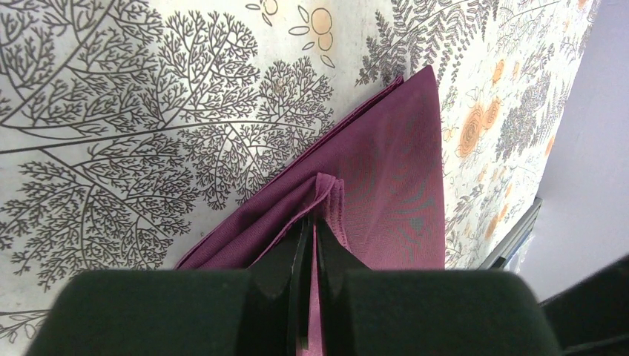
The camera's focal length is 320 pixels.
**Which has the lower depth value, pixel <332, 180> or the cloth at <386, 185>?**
pixel <332, 180>

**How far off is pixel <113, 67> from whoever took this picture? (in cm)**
8.3

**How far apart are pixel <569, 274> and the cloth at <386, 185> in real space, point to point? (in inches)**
28.4

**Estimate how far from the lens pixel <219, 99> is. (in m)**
0.106

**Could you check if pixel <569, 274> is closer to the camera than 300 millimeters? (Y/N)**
N

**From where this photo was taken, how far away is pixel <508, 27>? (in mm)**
252

